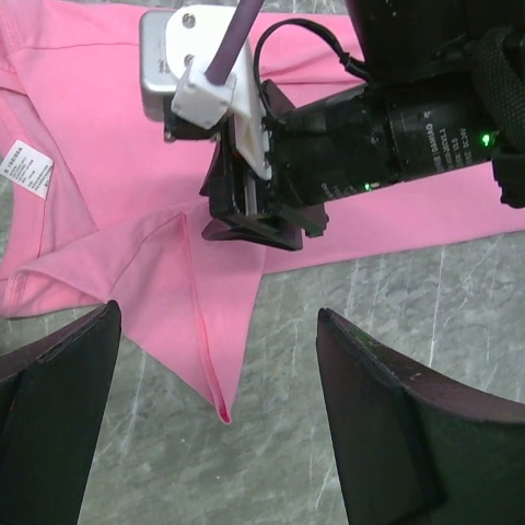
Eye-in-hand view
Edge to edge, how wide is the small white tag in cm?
3.8 cm

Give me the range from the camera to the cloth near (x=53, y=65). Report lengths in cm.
35.0 cm

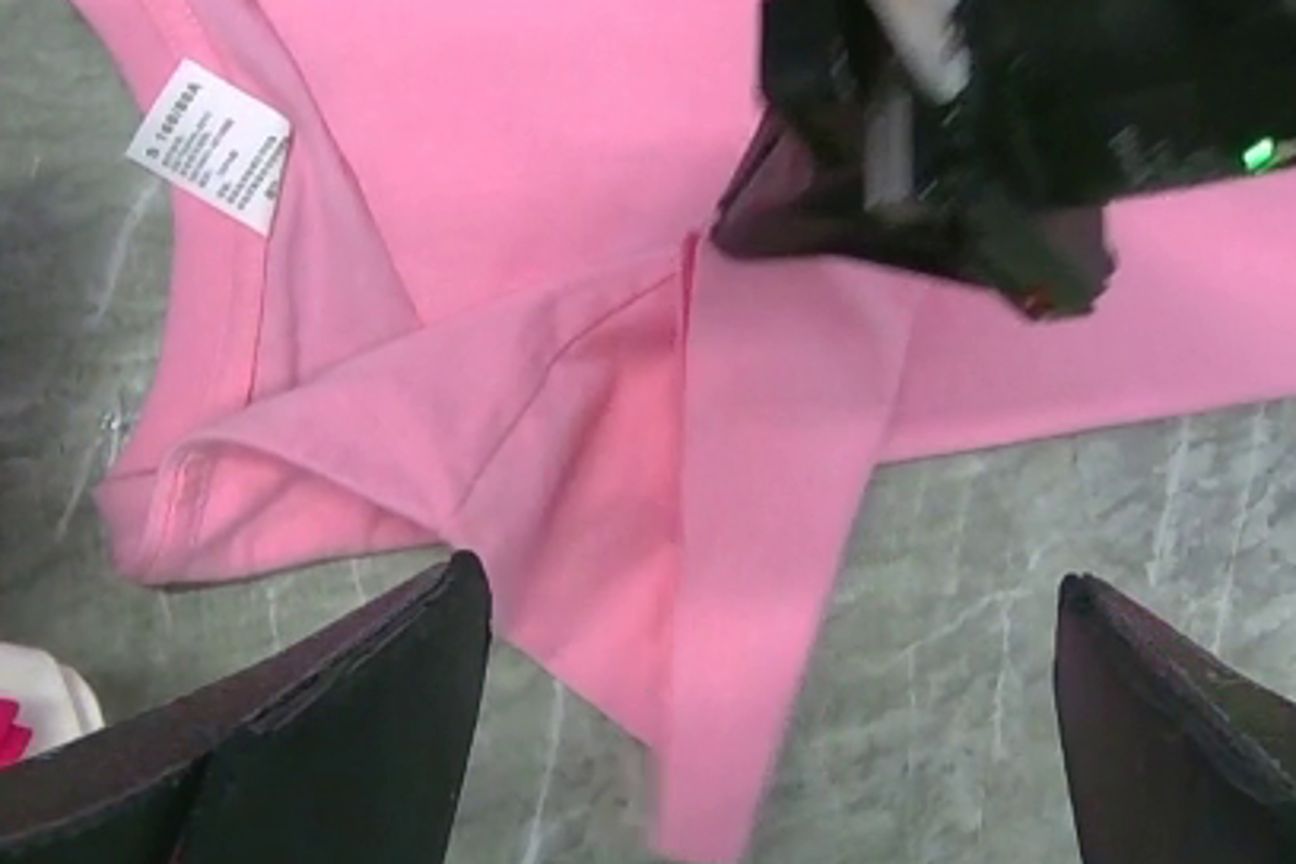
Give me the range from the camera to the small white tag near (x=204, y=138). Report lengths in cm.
32.6 cm

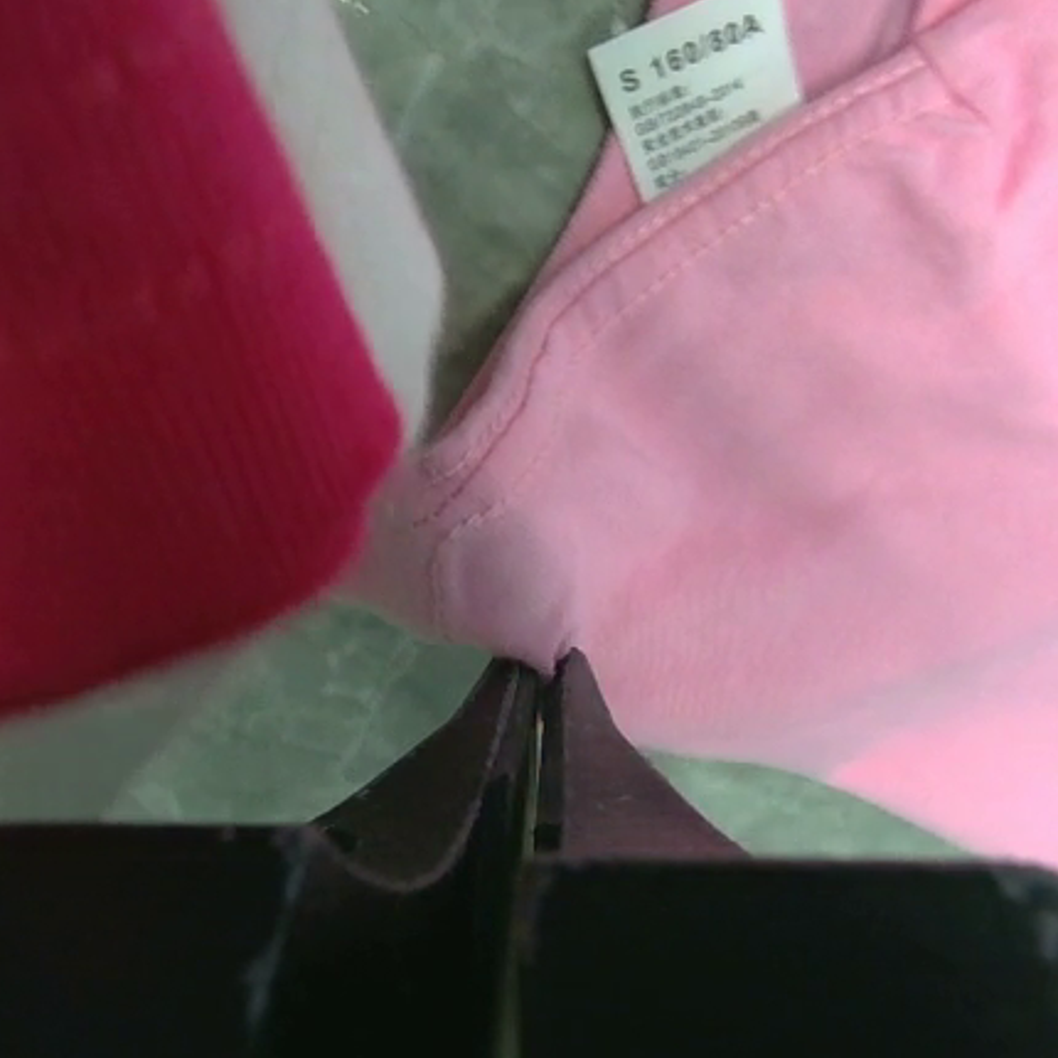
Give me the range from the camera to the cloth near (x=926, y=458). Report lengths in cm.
18.5 cm

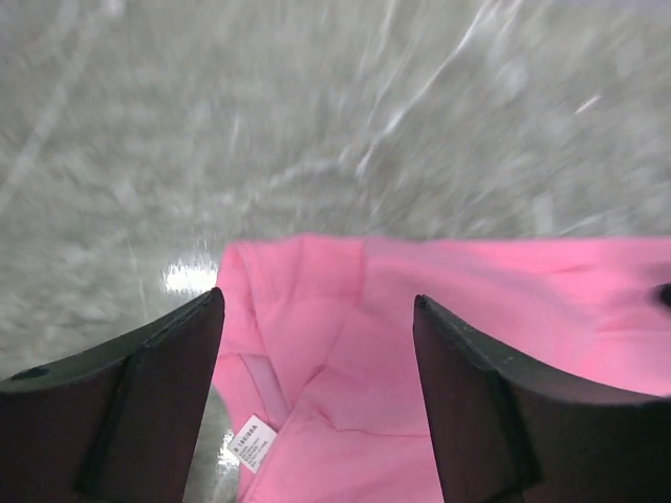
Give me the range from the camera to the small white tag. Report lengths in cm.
27.2 cm

